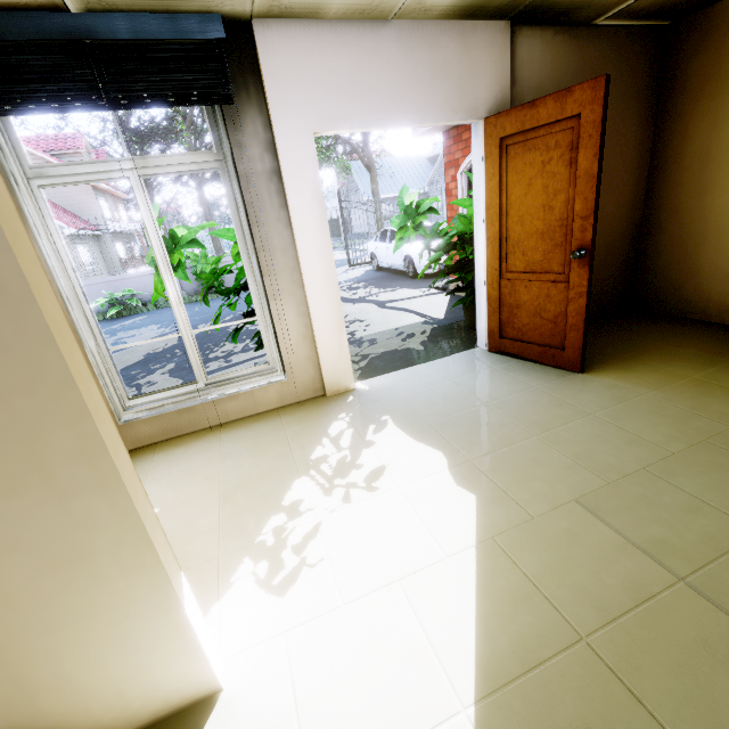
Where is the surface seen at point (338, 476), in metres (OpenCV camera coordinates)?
(-0.16, 0.71, 2.29)

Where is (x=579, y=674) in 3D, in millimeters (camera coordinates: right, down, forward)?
(704, 1018, 1195)

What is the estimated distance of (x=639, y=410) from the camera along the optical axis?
2494mm

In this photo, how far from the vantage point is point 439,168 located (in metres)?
29.1

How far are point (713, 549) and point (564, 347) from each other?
74.6 inches

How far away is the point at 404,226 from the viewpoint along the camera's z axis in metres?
4.62

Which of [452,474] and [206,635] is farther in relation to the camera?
[452,474]

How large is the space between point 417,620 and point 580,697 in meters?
0.55

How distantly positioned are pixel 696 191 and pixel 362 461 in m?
4.19

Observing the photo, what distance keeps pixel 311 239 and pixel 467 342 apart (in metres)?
2.17

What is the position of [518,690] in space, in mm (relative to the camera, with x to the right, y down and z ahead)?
(499, 1055, 1179)

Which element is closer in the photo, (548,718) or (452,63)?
(548,718)

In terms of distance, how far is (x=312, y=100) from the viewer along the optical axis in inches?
103

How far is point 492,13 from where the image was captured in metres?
2.76

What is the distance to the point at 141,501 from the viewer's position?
1.03m

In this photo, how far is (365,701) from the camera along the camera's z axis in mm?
1211

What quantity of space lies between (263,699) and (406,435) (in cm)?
163

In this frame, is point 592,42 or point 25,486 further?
point 592,42

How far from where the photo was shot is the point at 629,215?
4031 millimetres

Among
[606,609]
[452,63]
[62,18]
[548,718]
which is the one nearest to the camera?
[548,718]

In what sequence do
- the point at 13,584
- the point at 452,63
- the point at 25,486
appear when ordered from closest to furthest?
the point at 25,486 < the point at 13,584 < the point at 452,63

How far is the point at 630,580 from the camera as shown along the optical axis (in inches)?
57.2

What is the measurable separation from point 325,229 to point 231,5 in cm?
139
